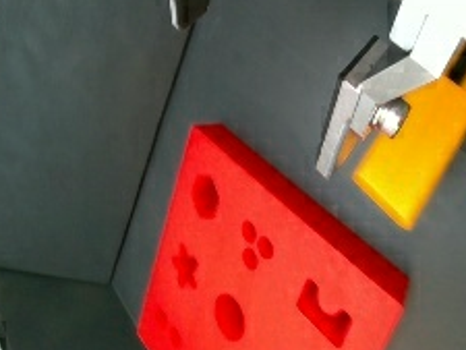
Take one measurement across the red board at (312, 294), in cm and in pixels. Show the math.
Real span ~ 25.4 cm
Endpoints: (159, 252), (399, 318)
Apparent span = sqrt((399 - 159)**2 + (318 - 252)**2) = 249 px
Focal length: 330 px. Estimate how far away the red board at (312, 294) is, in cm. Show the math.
Depth = focal length * real span / apparent span = 330 * 25.4 / 249 = 33.7 cm
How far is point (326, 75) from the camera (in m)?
0.315
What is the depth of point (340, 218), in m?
0.313
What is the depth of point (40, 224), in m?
0.463
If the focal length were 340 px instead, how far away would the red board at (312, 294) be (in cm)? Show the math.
Depth = focal length * real span / apparent span = 340 * 25.4 / 249 = 34.7 cm
